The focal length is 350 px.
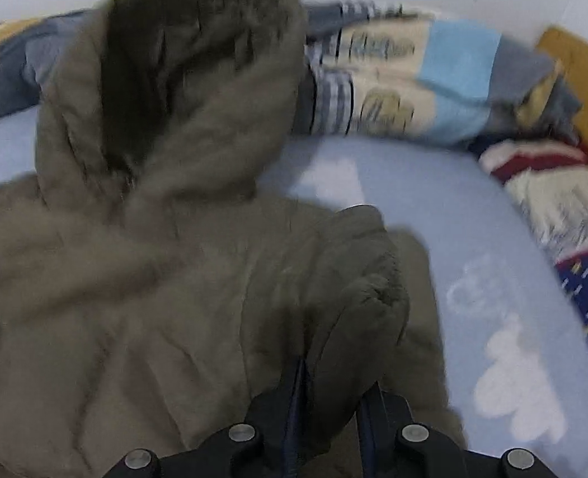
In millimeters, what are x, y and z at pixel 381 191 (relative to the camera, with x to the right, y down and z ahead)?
(113, -63, 437)

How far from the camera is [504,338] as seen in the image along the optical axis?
29.7 cm

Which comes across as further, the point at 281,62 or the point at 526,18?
the point at 526,18

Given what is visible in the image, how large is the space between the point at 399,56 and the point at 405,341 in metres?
0.482

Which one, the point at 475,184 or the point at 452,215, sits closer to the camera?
the point at 452,215

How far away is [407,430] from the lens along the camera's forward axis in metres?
0.069

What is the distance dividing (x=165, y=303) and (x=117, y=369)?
1.81 inches

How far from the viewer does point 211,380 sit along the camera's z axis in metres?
0.143

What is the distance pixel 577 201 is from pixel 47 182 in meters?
0.766

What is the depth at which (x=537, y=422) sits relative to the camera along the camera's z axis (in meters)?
0.229

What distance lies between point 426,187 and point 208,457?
47.7cm

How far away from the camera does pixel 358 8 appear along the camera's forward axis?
0.521 meters

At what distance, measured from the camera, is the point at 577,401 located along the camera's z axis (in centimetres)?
25.4

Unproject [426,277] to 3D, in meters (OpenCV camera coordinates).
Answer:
(0.102, 0.029, 0.251)

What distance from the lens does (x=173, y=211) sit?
0.282 meters

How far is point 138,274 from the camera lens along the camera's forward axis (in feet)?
0.570

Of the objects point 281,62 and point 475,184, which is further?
point 475,184

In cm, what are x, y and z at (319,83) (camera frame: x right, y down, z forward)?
(3.1, -22.0, 44.8)

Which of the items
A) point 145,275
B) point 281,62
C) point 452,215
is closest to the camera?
point 145,275

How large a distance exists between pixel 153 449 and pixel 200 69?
0.375m

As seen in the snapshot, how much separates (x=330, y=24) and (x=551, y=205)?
1.648ft

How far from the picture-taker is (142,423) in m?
0.123

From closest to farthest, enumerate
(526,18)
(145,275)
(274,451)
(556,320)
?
(274,451) → (145,275) → (556,320) → (526,18)
